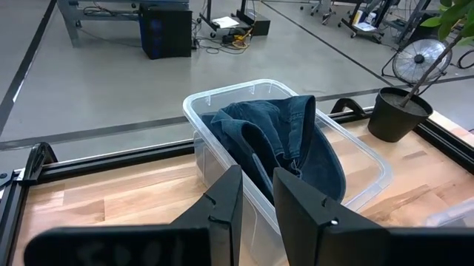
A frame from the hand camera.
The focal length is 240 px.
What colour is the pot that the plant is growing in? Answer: Black
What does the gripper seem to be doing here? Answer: It seems to be reaching toward a plastic bin to pick up or put down some fabric.
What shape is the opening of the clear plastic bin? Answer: A rectangle with rounded corners
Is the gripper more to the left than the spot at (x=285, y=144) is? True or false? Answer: True.
